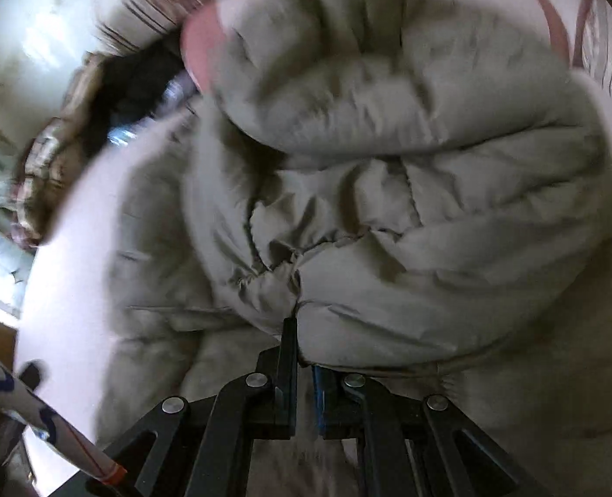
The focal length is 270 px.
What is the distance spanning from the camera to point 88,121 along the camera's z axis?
0.450 metres

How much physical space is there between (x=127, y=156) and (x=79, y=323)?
0.314 meters

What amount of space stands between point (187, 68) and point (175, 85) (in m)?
0.046

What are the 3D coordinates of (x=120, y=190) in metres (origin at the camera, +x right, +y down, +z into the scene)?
(-0.301, -0.097, 0.353)

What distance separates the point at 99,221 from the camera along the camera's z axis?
33.2 cm

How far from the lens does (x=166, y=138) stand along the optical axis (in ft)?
1.282

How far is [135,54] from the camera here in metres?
0.391

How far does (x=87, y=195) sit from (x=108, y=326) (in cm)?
34.6

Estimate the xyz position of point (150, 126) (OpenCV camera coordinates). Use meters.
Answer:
(-0.308, -0.246, 0.429)

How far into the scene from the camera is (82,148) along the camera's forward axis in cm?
47.4

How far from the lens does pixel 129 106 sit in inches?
16.43

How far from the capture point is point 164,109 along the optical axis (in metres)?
0.432

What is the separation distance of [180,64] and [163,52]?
0.066m

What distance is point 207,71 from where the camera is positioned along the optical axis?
369mm
